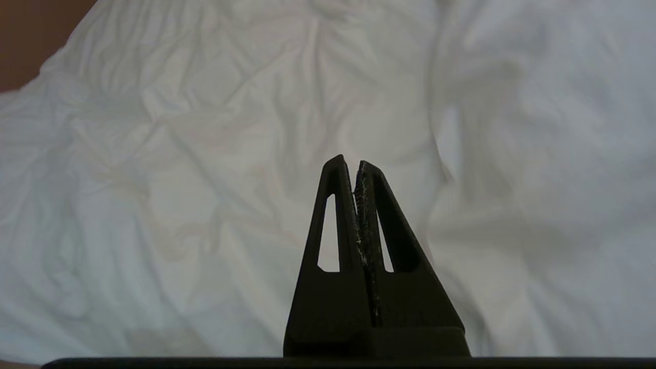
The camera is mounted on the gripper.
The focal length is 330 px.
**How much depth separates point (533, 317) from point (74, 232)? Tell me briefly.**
0.232m.

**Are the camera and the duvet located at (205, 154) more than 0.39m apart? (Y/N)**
Y

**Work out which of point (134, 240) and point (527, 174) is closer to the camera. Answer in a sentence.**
It looks like point (527, 174) is nearer.

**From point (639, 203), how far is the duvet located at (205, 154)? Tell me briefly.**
roughly 0.503m

